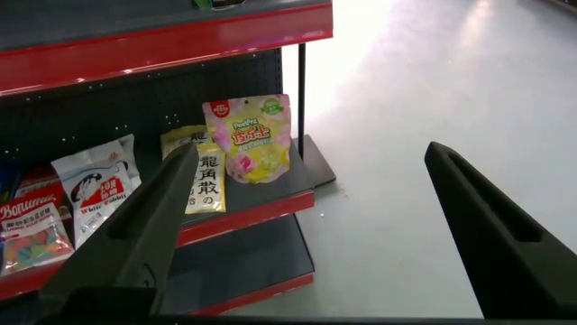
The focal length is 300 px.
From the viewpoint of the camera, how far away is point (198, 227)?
2.173ft

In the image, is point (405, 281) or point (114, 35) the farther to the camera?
point (405, 281)

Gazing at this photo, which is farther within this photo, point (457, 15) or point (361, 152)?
point (457, 15)

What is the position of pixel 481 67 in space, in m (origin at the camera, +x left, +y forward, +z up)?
(-1.327, 2.002, 0.639)

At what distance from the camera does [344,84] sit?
1.845 meters

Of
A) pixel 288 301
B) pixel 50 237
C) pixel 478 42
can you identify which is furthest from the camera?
pixel 478 42

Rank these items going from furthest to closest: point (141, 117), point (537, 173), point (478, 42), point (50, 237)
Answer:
1. point (478, 42)
2. point (537, 173)
3. point (141, 117)
4. point (50, 237)

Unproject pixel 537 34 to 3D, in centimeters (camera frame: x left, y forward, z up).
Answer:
(-192.3, 225.7, 96.9)

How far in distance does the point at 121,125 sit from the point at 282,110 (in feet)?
1.486

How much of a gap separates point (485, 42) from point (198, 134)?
2.344m

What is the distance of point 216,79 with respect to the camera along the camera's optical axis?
776 mm

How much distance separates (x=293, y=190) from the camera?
732 mm

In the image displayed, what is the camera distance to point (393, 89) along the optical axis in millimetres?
1829

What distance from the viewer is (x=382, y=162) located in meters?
1.485

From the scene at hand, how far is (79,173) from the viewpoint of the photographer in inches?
26.53

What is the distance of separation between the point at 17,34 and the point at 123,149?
1.482ft

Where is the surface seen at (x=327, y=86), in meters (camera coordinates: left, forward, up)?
(-0.252, 1.831, 0.464)

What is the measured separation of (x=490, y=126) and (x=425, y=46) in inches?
31.20

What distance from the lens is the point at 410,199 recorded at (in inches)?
53.10

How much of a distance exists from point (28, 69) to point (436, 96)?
1.936 m

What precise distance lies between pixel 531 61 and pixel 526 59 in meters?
0.036

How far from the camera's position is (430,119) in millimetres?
1683

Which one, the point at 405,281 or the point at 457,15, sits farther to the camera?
the point at 457,15
